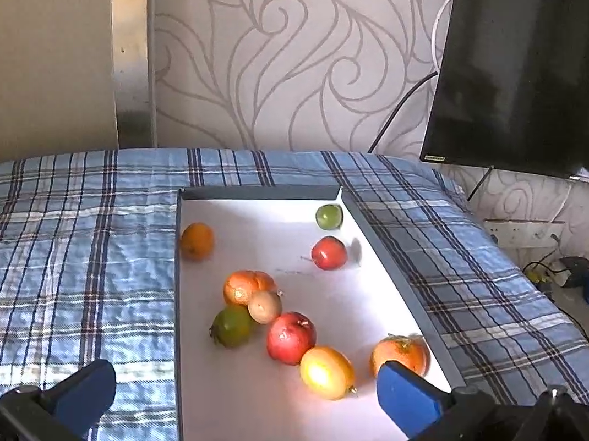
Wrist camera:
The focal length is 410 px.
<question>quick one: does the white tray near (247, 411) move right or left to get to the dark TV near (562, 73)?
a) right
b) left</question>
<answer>a)</answer>
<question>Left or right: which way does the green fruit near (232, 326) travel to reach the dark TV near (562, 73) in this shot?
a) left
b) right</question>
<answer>b)</answer>
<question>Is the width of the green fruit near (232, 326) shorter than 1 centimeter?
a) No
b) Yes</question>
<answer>a)</answer>
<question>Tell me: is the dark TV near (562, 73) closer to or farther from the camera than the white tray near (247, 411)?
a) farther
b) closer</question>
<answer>a)</answer>
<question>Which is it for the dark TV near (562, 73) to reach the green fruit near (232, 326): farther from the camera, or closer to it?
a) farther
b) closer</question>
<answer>b)</answer>
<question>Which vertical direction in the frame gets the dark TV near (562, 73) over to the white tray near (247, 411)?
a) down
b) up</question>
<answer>a)</answer>
